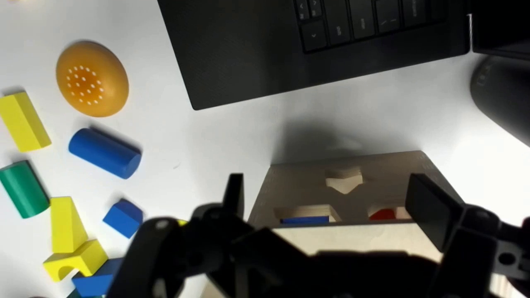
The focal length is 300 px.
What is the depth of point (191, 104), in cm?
28.5
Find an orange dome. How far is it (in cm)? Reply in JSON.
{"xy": [92, 79], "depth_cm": 27.2}
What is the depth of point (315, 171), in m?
0.266
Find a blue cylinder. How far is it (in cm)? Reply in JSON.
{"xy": [104, 152], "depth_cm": 29.3}
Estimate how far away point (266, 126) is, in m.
0.282
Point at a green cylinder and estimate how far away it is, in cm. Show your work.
Pixel: (24, 190)
Edges: (10, 164), (38, 213)
Size in the image = sqrt((38 - 10)^2 + (213 - 164)^2) = 56 px
Real size: about 6.2 cm
Depth = focal length * real size / size in the image = 300 * 6.2 / 56 = 33.2 cm
